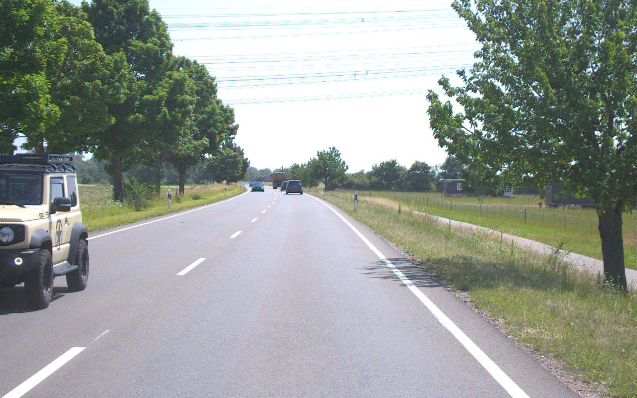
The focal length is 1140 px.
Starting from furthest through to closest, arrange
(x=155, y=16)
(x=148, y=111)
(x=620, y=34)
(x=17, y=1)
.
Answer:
(x=155, y=16) → (x=148, y=111) → (x=17, y=1) → (x=620, y=34)

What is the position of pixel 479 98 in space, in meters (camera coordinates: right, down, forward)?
(3.12, -1.83, 21.67)

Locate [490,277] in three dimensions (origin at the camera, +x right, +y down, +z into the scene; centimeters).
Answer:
(277, 130, 1803)

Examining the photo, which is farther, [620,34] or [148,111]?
[148,111]

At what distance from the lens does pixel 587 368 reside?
946 centimetres

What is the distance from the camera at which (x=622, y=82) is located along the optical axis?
1865cm

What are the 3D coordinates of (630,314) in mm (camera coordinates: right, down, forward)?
(3941, 1487, 14246)

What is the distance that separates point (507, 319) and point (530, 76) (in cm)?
788

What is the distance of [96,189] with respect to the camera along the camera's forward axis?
53.7 ft

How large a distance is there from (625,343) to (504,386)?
3.21 metres

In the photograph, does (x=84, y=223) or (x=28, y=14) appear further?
(x=28, y=14)

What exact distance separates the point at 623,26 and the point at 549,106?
1.95 m

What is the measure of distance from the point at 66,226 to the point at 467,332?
5582 mm

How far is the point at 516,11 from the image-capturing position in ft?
60.7

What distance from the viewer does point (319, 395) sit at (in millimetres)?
8066

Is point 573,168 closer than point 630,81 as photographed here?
No

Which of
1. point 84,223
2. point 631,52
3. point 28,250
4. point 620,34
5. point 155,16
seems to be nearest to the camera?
point 28,250

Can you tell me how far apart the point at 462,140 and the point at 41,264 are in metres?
9.40

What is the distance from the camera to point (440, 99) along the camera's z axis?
2238 centimetres

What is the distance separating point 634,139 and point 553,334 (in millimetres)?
9422

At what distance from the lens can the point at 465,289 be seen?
16.4 metres

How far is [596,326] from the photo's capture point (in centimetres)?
1196

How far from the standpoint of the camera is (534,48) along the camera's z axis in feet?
65.8
